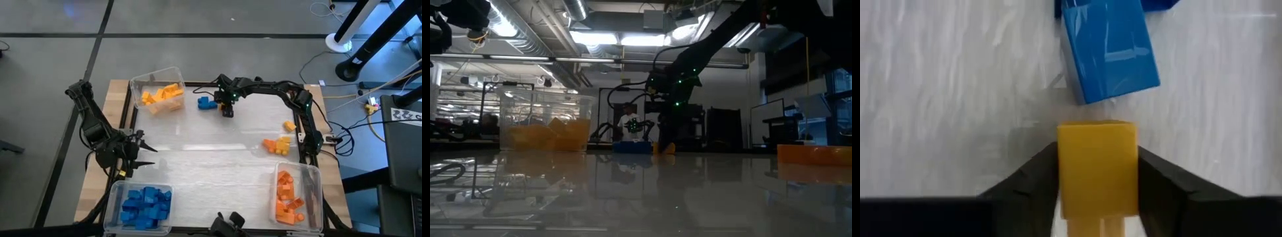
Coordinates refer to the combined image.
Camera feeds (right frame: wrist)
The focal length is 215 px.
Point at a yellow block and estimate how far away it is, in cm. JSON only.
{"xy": [1098, 167], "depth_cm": 8.2}
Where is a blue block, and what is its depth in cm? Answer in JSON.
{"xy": [1109, 49], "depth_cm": 8.4}
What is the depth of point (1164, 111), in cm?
11.9
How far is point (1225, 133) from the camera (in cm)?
12.2
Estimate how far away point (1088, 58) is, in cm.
8.4
